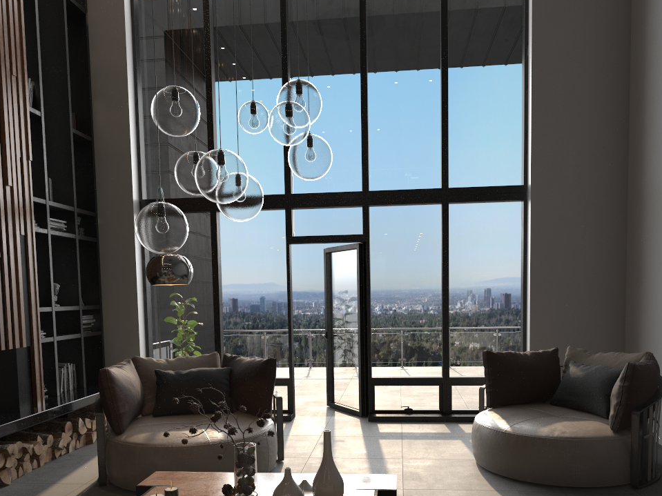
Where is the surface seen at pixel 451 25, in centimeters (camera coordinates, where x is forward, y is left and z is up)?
(688, -129, 233)

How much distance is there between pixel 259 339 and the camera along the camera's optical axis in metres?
6.87

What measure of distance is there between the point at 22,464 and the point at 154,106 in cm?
330

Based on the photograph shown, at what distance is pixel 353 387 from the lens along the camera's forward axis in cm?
691

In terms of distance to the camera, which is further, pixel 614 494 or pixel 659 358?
pixel 659 358

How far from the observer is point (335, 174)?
6.91m

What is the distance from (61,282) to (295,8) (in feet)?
12.8

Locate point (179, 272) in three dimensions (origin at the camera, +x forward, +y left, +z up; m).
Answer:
(4.13, 1.03, -0.17)

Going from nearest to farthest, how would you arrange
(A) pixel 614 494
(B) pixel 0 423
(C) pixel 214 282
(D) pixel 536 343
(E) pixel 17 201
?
(A) pixel 614 494
(B) pixel 0 423
(E) pixel 17 201
(D) pixel 536 343
(C) pixel 214 282

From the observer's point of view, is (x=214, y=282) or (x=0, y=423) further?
(x=214, y=282)

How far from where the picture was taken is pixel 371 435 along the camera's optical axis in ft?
18.9

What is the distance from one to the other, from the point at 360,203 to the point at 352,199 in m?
0.11

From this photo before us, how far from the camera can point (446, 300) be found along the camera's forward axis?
657 centimetres

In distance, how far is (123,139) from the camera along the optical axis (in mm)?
6928

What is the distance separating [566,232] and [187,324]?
4.28m

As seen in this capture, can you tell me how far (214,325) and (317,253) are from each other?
703 inches

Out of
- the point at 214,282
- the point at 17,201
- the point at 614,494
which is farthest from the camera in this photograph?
the point at 214,282

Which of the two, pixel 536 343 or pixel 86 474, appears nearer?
pixel 86 474

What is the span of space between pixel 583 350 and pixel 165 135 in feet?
16.5

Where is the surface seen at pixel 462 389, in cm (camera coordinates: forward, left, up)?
(655, -147, -156)

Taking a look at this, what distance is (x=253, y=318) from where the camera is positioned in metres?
6.90

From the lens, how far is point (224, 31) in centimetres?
716

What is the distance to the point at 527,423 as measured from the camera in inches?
173
